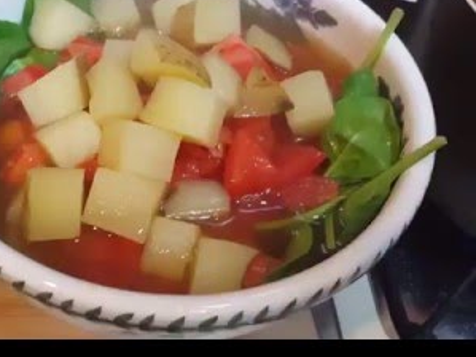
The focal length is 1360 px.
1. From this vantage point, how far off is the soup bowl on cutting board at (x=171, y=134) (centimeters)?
~60.3 cm
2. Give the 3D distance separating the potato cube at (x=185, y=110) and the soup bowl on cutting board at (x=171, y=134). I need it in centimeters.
~1.3 cm
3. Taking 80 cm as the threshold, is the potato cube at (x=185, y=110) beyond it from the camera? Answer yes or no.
no
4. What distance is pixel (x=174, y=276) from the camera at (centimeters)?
~57.7 cm
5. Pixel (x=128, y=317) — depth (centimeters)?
~53.6 cm
